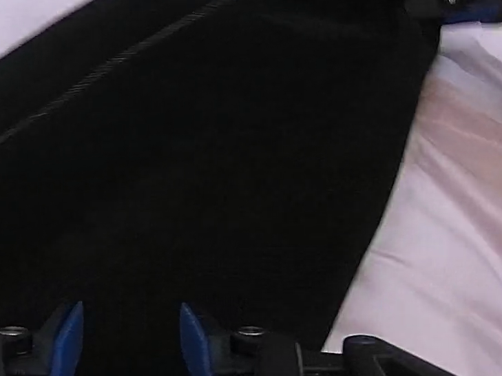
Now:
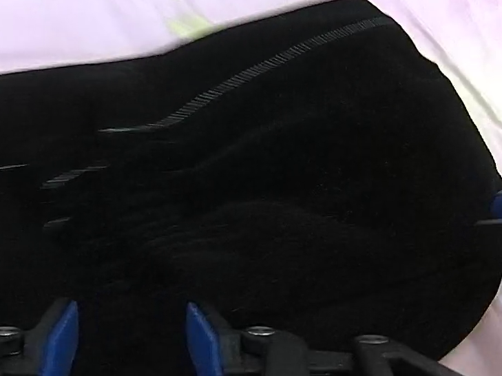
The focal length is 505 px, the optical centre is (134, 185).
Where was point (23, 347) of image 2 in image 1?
on the gripper
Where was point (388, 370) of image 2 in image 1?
on the gripper
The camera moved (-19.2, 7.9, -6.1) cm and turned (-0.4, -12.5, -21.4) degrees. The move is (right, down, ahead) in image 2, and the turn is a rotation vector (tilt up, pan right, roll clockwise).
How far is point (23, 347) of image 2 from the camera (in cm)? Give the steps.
Same point in image 1: it moves with the camera, so can't triangulate
Estimated depth ≈ 9.9 cm
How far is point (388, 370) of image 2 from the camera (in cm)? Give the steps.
Same point in image 1: it moves with the camera, so can't triangulate
Estimated depth ≈ 7.9 cm
